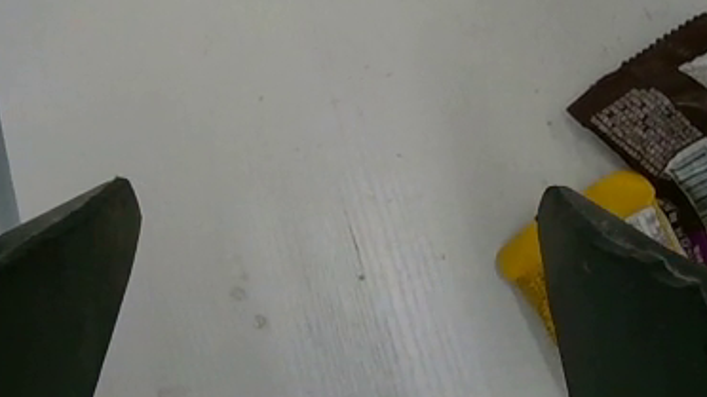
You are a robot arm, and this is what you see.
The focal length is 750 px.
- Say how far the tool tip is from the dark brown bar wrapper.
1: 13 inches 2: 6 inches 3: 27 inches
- 2
